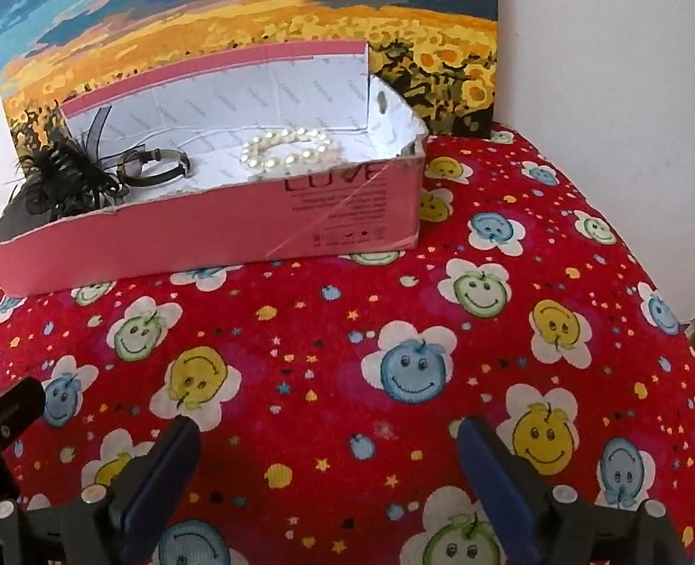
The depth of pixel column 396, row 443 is 0.115 m.
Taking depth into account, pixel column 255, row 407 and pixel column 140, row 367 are 0.058 m apart.
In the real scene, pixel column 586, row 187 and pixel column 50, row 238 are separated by 0.529 m, point to point.
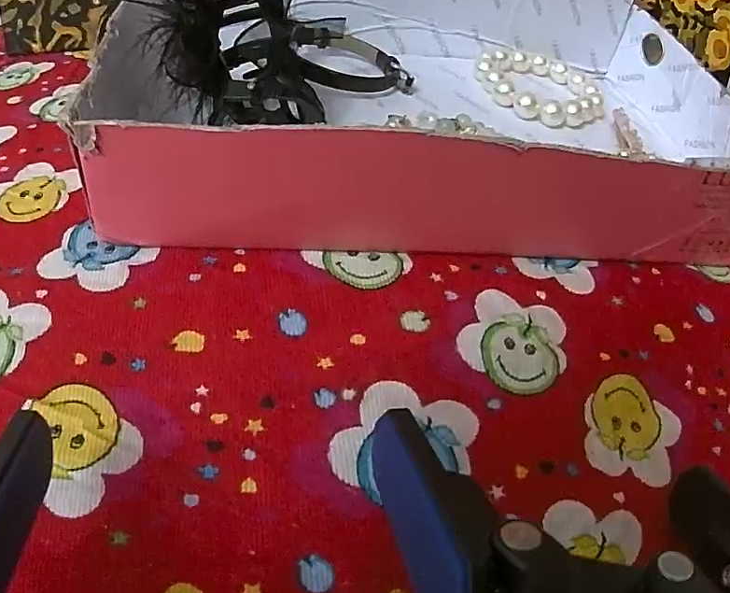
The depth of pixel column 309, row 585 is 0.117 m.
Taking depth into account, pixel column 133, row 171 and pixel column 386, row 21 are 0.196 m apart.
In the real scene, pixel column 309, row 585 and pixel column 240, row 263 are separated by 0.101 m, point to point.
